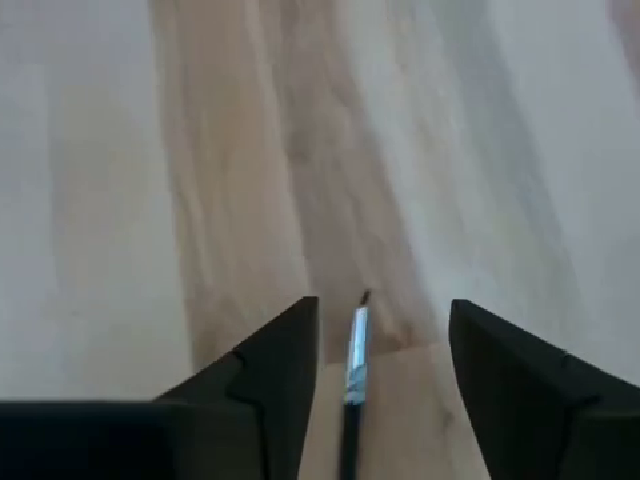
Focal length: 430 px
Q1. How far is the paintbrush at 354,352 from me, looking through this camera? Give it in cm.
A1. 14.3 cm

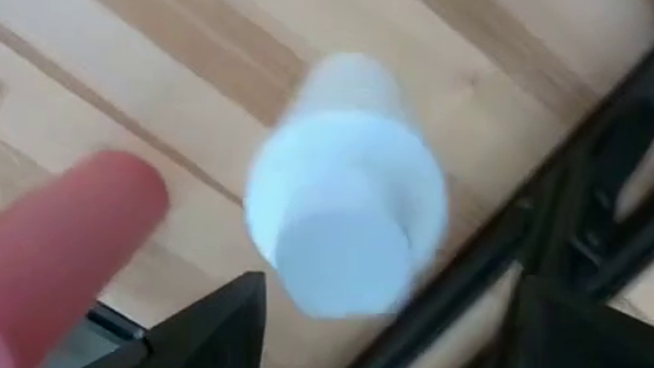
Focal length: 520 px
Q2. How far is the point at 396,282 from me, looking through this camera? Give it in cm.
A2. 10.5 cm

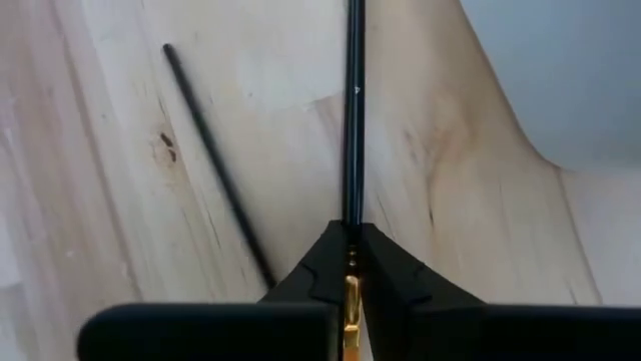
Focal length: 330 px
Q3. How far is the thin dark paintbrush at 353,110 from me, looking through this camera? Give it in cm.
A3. 9.5 cm

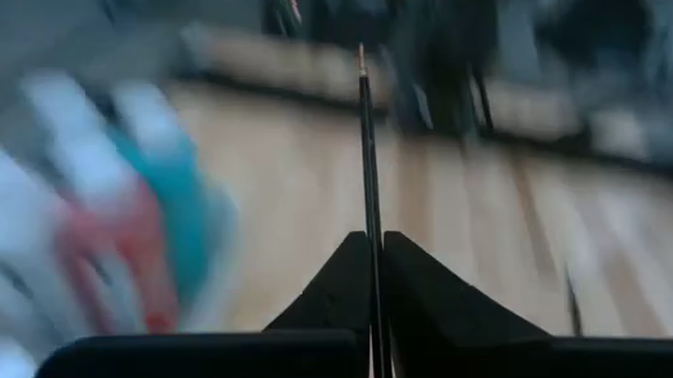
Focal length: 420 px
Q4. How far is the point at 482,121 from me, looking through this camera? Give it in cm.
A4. 57.8 cm

